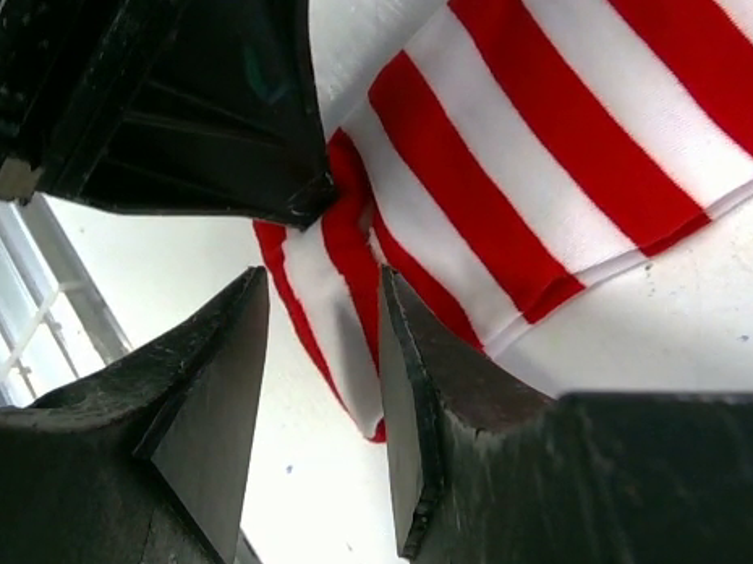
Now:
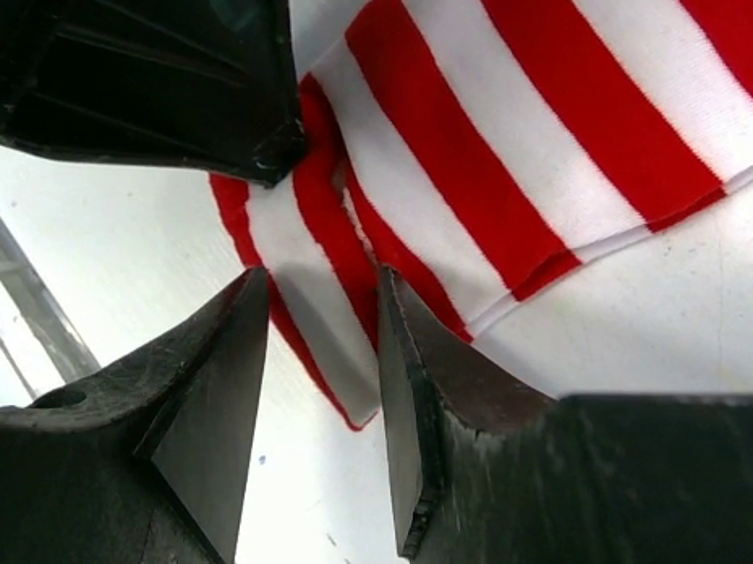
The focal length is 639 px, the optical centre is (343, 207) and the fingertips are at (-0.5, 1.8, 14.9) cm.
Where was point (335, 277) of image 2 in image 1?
[356, 304]
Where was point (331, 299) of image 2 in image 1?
[352, 323]
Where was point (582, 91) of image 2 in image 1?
[573, 132]
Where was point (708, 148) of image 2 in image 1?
[688, 178]
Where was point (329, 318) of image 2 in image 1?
[351, 340]
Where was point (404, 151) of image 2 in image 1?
[421, 192]
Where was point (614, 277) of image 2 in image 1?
[611, 301]
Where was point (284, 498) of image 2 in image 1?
[308, 506]
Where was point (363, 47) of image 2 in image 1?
[383, 104]
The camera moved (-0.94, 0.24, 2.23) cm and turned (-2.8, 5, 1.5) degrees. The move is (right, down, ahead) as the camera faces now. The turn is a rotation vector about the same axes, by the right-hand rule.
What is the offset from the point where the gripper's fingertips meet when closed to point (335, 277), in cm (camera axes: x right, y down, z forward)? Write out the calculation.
In image 1: (356, 304)
Lens distortion: small
Corrected for the turn = (356, 304) rotated by (2.8, -5, -1.5) degrees = (302, 273)
Parallax in x = 302 − 335 = -33 px
Pixels from centre = 302 − 343 = -41 px
Depth = (focal length × move right − pixels from centre × move ahead) / parallax = (639 × (-0.94) − (-41) × 2.23) / (-33) = (-600.66 − (-91.43)) / (-33) = -509.23 / (-33) = 15.4 cm
Right of the camera = (x − centre x) × depth / focal length = (335 − 343) × 15.4 / 639 = -0.2 cm
Down from the camera = (y − centre y) × depth / focal length = (277 − 207) × 15.4 / 639 = 1.7 cm
Offset = (right, down, depth) − fingertips = (-0.2, 1.7, 15.4) − (-0.5, 1.8, 14.9) = (0.3, -0.1, 0.5) cm
If I closed now, would that point be between the fingertips? yes
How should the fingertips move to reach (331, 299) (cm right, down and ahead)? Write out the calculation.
In image 1: (352, 323)
Lens distortion: small
Corrected for the turn = (352, 323) rotated by (2.8, -5, -1.5) degrees = (299, 292)
Parallax in x = 299 − 331 = -32 px
Pixels from centre = 299 − 343 = -44 px
Depth = (focal length × move right − pixels from centre × move ahead) / parallax = (639 × (-0.94) − (-44) × 2.23) / (-32) = (-600.66 − (-98.12)) / (-32) = -502.54 / (-32) = 15.7 cm
Right of the camera = (x − centre x) × depth / focal length = (331 − 343) × 15.7 / 639 = -0.3 cm
Down from the camera = (y − centre y) × depth / focal length = (299 − 207) × 15.7 / 639 = 2.3 cm
Offset = (right, down, depth) − fingertips = (-0.3, 2.3, 15.7) − (-0.5, 1.8, 14.9) = (0.2, 0.5, 0.8) cm
If I closed now, would that point be between the fingertips? yes
